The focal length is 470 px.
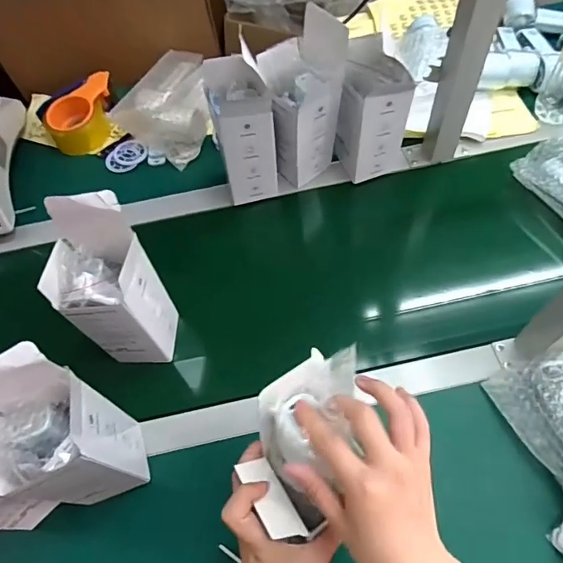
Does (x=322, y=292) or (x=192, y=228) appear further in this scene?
(x=322, y=292)

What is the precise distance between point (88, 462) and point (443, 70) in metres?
0.628

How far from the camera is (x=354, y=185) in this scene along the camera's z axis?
73.7cm

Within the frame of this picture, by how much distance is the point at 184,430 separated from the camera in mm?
558

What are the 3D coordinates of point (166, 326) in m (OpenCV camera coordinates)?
(-0.146, 0.057, 0.592)

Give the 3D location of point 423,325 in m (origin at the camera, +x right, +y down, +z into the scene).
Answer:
(0.186, 0.057, 0.614)

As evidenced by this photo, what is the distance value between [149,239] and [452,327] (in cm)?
44.4

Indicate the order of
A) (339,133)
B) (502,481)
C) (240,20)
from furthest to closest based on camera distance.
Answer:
(240,20), (339,133), (502,481)

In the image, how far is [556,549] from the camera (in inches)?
18.63

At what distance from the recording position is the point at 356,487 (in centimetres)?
29.0

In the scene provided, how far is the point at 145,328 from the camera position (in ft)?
1.753

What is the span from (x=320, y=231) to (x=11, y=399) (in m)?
0.521

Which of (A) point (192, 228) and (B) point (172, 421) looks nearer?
(B) point (172, 421)

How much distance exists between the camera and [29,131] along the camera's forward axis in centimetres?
83.4

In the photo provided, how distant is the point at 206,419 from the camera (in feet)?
1.840

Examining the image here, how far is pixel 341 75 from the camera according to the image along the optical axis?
1.913 ft

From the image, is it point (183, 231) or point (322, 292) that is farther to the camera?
point (322, 292)

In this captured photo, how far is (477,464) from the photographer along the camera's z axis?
541 millimetres

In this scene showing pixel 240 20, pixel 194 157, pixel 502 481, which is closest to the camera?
pixel 502 481

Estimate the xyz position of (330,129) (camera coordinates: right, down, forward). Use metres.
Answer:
(0.070, -0.214, 0.660)

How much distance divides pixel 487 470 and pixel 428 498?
274 millimetres

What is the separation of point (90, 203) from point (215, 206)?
0.931 ft

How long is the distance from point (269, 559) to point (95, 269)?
324 mm
